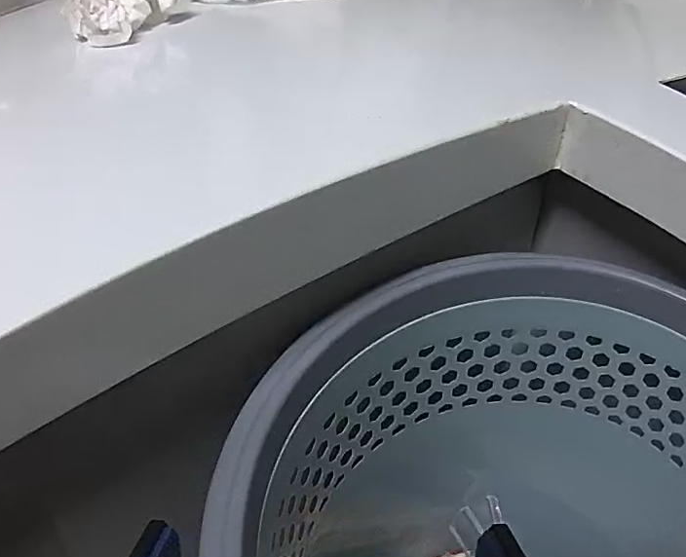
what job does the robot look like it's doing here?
it seems to be clearing crumpled white stuff off the counter into the round container with holes.
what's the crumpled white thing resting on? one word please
counter
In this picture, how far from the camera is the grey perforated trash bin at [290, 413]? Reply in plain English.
Looks like 208 millimeters.
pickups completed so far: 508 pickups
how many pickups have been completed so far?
508 pickups
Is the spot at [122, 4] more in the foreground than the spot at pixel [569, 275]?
no
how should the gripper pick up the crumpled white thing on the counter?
close the fingers gently around its middle and lift it straight up.
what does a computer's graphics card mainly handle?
rendering images and video
